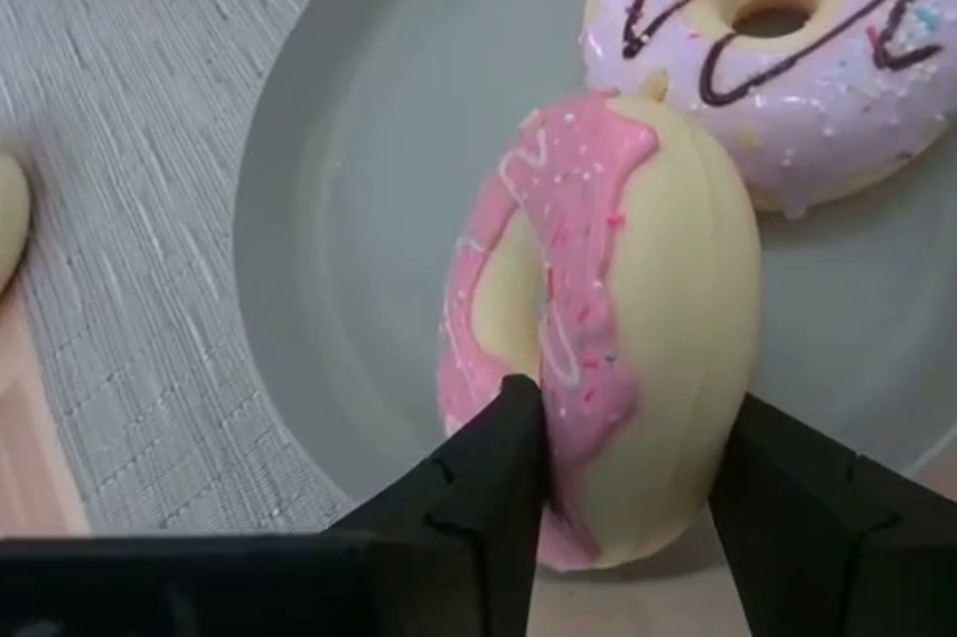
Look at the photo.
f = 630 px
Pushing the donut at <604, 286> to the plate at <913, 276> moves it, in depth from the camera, farther
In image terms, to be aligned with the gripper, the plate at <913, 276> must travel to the left.
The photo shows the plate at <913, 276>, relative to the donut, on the right.
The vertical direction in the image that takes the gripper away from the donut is down.
